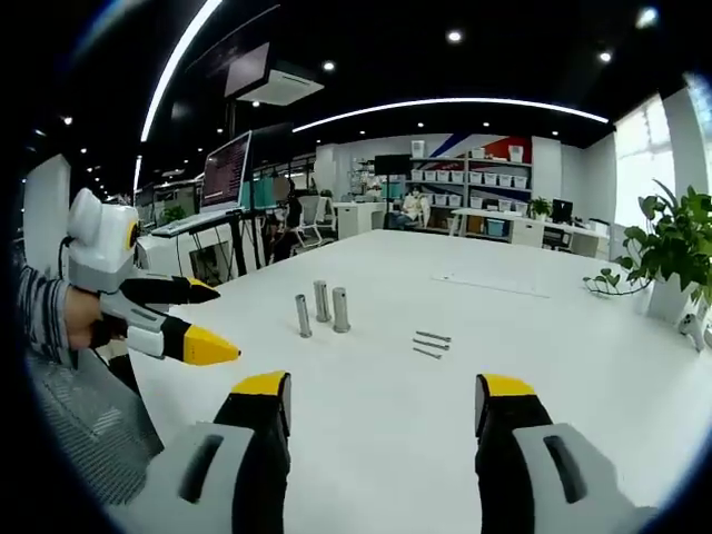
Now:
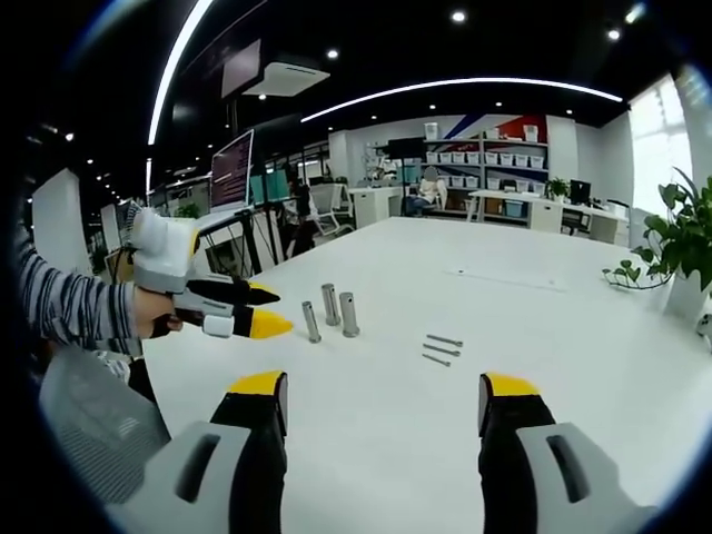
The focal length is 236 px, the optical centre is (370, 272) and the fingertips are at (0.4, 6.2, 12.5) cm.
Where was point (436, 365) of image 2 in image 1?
[427, 358]
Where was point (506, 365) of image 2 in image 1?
[497, 361]
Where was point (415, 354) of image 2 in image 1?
[406, 349]
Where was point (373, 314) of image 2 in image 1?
[362, 312]
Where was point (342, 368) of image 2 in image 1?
[334, 361]
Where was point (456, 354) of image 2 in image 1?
[446, 348]
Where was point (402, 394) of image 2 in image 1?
[395, 384]
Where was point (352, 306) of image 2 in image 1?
[344, 301]
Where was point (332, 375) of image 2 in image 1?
[324, 367]
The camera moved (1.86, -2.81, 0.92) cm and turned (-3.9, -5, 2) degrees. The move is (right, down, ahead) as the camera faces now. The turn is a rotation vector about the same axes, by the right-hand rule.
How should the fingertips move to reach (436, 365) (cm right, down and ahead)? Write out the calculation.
In image 1: (427, 358)
Lens distortion: too large to triangulate
Depth by eye ≈ 26.6 cm
Right of the camera ≈ 8.1 cm
Down from the camera ≈ 11.4 cm
From the fingertips = (right, down, depth) − fingertips = (8.1, 11.4, 26.6) − (0.4, 6.2, 12.5) = (7.7, 5.2, 14.1) cm
Between the fingers? no
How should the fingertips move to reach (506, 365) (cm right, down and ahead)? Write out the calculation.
In image 1: (497, 361)
Lens distortion: too large to triangulate
Depth by eye ≈ 24.3 cm
Right of the camera ≈ 17.0 cm
Down from the camera ≈ 11.7 cm
From the fingertips = (right, down, depth) − fingertips = (17.0, 11.7, 24.3) − (0.4, 6.2, 12.5) = (16.6, 5.5, 11.8) cm
Between the fingers? no
